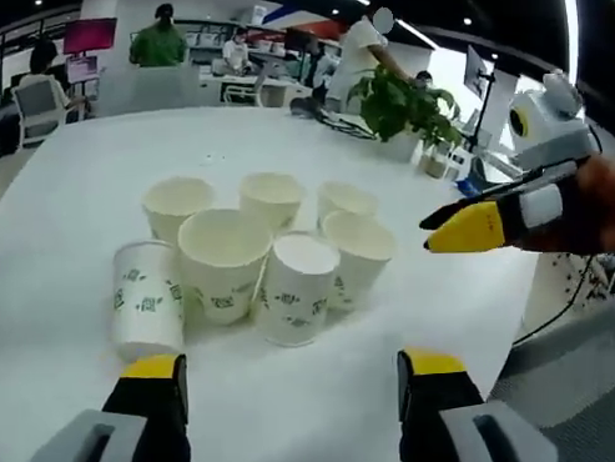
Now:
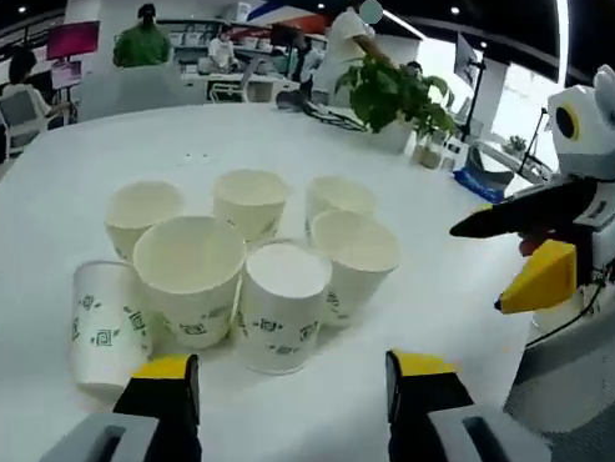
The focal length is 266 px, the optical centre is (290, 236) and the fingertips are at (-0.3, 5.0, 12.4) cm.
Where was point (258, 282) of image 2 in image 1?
[282, 261]
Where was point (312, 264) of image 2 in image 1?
[324, 251]
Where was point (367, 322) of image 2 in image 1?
[369, 306]
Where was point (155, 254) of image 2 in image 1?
[196, 236]
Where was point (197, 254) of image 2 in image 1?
[231, 238]
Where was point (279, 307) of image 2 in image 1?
[297, 283]
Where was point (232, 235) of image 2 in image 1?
[260, 225]
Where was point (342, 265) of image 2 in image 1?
[349, 253]
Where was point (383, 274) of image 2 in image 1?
[382, 263]
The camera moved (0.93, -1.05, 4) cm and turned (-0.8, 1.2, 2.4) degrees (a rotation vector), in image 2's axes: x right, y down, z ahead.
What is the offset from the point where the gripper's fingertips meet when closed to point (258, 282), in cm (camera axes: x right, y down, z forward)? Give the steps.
Match in image 1: (282, 261)
Lens distortion: small
With the camera's turn undone = (282, 261) rotated by (0.8, -1.2, -2.4) degrees = (277, 258)
Parallax in y = 258 - 282 = -24 px
Pixels from centre = 258 - 236 = 22 px
Depth = (focal length · move down - pixels from centre · move ahead) / parallax = (266 · (-1.05) - 22 · 4) / (-24) = (-279.3 - 88) / (-24) = -367.3 / (-24) = 15.3 cm
Right of the camera = (x - centre x) · depth / focal length = (258 - 290) · 15.3 / 266 = -1.8 cm
Down from the camera = (y - centre y) · depth / focal length = (282 - 236) · 15.3 / 266 = 2.6 cm
Offset = (right, down, depth) - fingertips = (-1.8, 2.6, 15.3) - (-0.3, 5.0, 12.4) = (-1.5, -2.4, 2.9) cm
Between the fingers? no
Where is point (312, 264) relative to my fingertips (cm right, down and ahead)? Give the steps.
Match in image 1: (324, 251)
Lens distortion: small
With the camera's turn undone = (324, 251) rotated by (0.8, -1.2, -2.4) degrees = (319, 246)
Parallax in y = 246 - 264 = -18 px
Pixels from centre = 246 - 236 = 10 px
Depth = (focal length · move down - pixels from centre · move ahead) / parallax = (266 · (-1.05) - 10 · 4) / (-18) = (-279.3 - 40) / (-18) = -319.3 / (-18) = 17.7 cm
Right of the camera = (x - centre x) · depth / focal length = (312 - 290) · 17.7 / 266 = 1.5 cm
Down from the camera = (y - centre y) · depth / focal length = (264 - 236) · 17.7 / 266 = 1.9 cm
Offset = (right, down, depth) - fingertips = (1.5, 1.9, 17.7) - (-0.3, 5.0, 12.4) = (1.8, -3.1, 5.3) cm
Between the fingers? no
